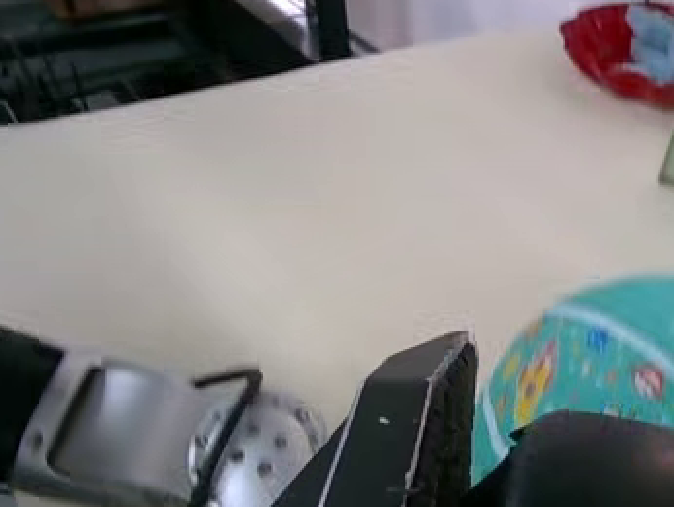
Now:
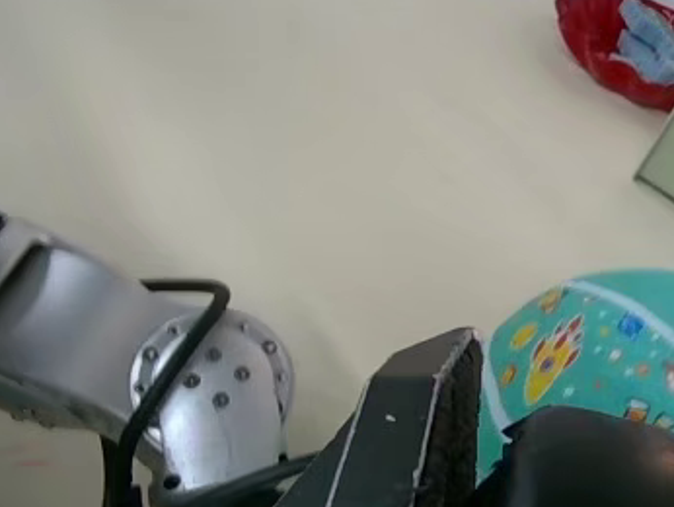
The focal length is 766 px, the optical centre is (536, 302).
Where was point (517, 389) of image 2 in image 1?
[508, 414]
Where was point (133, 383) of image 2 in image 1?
[190, 467]
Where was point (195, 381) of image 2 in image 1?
[241, 455]
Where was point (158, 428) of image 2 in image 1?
[216, 501]
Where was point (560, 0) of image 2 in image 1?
[564, 27]
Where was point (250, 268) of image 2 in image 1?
[303, 345]
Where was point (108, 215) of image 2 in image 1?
[178, 324]
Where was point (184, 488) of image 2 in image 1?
out of view
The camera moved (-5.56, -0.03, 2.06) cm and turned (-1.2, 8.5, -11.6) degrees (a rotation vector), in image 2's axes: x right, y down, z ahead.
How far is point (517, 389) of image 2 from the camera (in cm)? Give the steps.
In image 1: (508, 414)
Lens distortion: small
With the camera's turn undone = (508, 414) rotated by (1.2, -8.5, 11.6) degrees = (373, 380)
Shift in x = 373 − 517 = -144 px
Pixels from centre = 373 − 536 = -163 px
Depth = (focal length × move right − pixels from centre × move ahead) ÷ shift = (766 × (-5.56) − (-163) × 2.06) ÷ (-144) = (-4258.96 − (-335.78)) ÷ (-144) = -3923.18 ÷ (-144) = 27.2 cm
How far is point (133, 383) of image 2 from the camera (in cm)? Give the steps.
In image 1: (190, 467)
Lens distortion: small
With the camera's turn undone = (190, 467) rotated by (1.2, -8.5, 11.6) degrees = (17, 373)
Shift in x = 17 − 133 = -116 px
Pixels from centre = 17 − 536 = -519 px
Depth = (focal length × move right − pixels from centre × move ahead) ÷ shift = (766 × (-5.56) − (-519) × 2.06) ÷ (-116) = (-4258.96 − (-1069.14)) ÷ (-116) = -3189.82 ÷ (-116) = 27.5 cm
